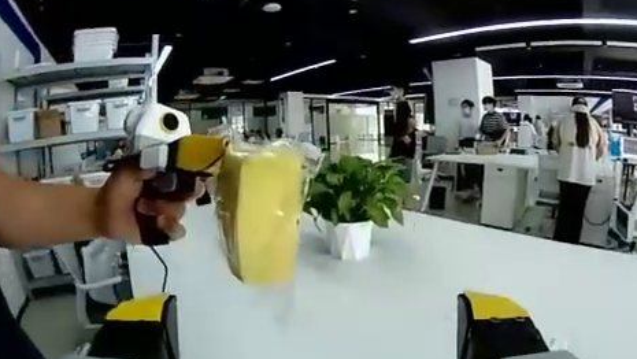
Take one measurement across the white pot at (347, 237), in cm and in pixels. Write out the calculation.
True size: about 13.3 cm
Edges: (328, 242), (371, 239)
Size in pixels = sqrt((371 - 328)^2 + (242 - 239)^2) = 43 px
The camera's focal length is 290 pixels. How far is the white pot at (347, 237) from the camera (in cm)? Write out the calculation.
Distance = focal length * true size / size in pixels = 290 * 13.3 / 43 = 89.7 cm
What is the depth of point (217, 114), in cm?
550.9
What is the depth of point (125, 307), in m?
0.084
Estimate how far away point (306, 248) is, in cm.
97.3
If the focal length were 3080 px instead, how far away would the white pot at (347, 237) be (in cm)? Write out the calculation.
Distance = focal length * true size / size in pixels = 3080 * 13.3 / 43 = 952.7 cm
